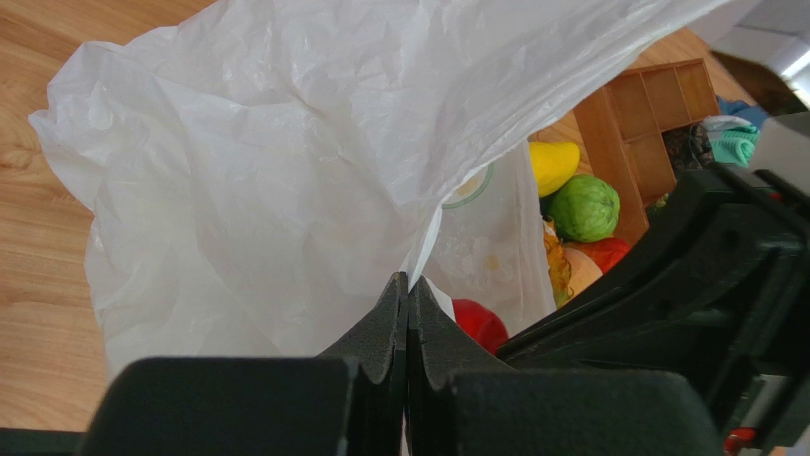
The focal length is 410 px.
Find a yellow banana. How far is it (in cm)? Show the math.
Pixel: (552, 163)
Endpoints: (554, 142), (554, 191)
Apparent size = 191 − 142 = 49 px
Actual size ≈ 5.1 cm
Distance from the camera = focal length × actual size / apparent size = 410 × 5.1 / 49 = 42.7 cm
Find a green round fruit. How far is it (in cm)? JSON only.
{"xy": [584, 206], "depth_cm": 41.8}
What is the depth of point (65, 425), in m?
0.270
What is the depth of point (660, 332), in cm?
15.5
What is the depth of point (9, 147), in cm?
27.6
